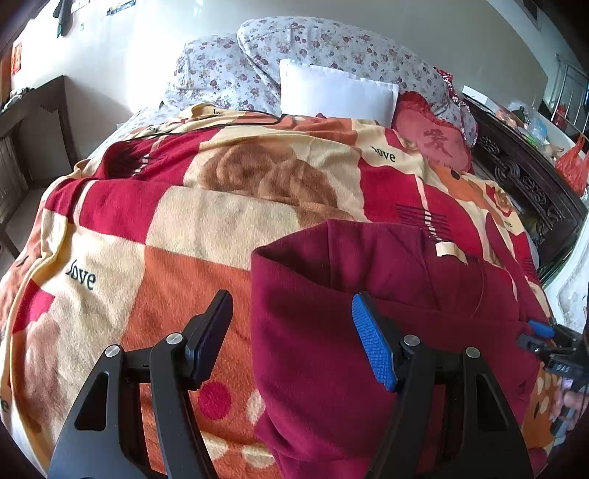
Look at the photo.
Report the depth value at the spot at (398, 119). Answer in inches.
25 inches.
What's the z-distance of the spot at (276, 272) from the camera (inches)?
6 inches.
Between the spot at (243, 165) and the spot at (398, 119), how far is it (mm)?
665 millimeters.
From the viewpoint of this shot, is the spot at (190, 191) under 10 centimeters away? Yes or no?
No.
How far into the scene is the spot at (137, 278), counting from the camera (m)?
0.17 meters.
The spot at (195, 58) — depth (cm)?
52 centimeters.
